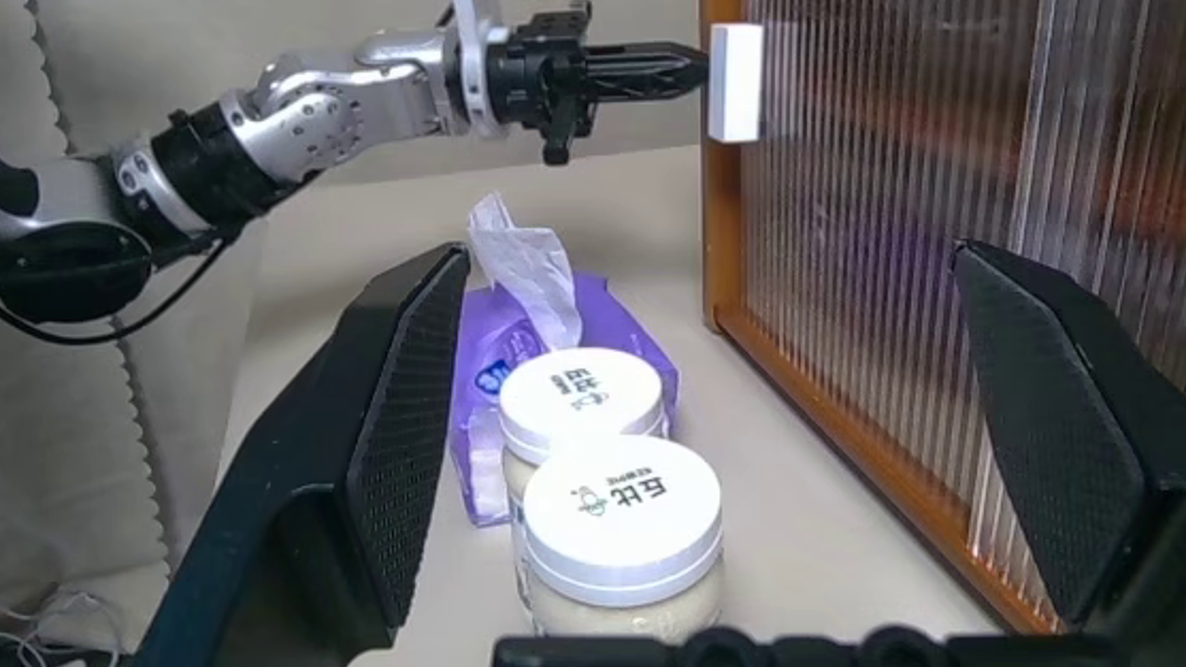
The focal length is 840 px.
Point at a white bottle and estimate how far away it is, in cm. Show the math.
Pixel: (622, 510)
Edges: (526, 540), (720, 540)
Span in the image = 720 - 526 = 194 px
Actual span ≈ 5.0 cm
Depth = focal length · actual span / span in the image = 840 · 5.0 / 194 = 21.6 cm
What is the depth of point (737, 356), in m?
0.453
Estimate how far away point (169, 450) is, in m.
1.038
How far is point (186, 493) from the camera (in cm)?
106.2
